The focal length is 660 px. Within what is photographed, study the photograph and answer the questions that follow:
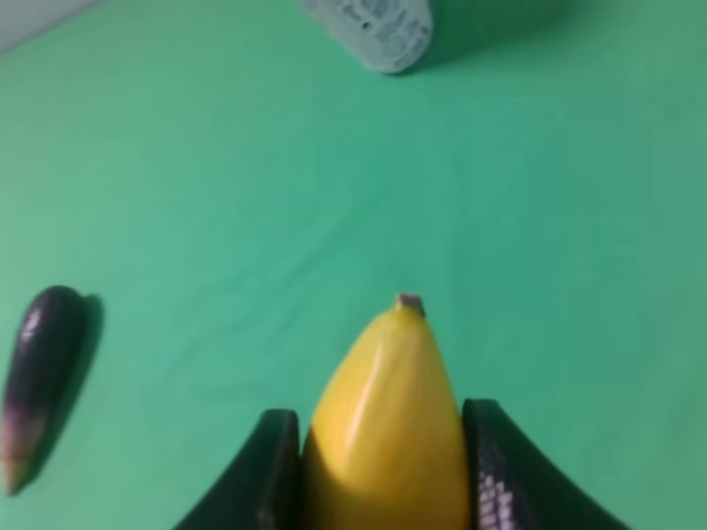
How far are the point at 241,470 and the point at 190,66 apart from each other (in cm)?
50.0

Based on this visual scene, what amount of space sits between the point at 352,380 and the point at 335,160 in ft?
1.083

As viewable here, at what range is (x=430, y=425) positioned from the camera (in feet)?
0.332

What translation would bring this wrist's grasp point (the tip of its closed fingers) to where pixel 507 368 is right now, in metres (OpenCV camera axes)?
(0.071, 0.017, 0.204)

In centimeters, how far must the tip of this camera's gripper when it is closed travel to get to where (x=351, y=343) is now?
26.1

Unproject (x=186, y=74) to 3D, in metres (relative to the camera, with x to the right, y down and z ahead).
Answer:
(-0.134, -0.158, 0.543)

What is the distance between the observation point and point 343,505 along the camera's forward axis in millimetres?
100

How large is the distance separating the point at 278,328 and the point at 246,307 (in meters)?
0.034

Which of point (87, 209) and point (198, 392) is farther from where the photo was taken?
point (87, 209)

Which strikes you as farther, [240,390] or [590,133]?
[240,390]

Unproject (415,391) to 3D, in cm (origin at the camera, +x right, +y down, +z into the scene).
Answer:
(1.0, 1.9, 10.2)

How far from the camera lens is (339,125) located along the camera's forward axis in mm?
430

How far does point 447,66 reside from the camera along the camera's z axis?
1.283 ft

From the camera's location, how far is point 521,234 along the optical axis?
0.337 metres

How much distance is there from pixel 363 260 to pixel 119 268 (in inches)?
9.19

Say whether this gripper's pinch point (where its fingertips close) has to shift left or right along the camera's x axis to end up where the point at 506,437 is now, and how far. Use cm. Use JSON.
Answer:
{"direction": "right", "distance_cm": 1.9}

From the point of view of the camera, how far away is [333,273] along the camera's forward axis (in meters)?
0.401

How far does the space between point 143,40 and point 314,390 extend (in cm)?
38.0

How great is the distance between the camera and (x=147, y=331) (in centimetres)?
48.7

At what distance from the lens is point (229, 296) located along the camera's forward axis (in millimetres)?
448

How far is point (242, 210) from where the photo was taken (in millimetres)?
463

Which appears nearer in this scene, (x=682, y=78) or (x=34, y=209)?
(x=682, y=78)

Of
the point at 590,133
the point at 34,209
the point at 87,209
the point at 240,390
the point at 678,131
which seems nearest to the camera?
the point at 678,131

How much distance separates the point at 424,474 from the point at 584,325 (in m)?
0.229

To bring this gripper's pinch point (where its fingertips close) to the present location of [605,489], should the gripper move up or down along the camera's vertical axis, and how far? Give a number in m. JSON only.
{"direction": "down", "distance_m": 0.063}

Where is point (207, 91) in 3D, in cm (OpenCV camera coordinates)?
(-11.3, -13.9, 52.2)

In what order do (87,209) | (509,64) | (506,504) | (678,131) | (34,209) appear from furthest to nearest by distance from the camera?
(34,209)
(87,209)
(509,64)
(678,131)
(506,504)
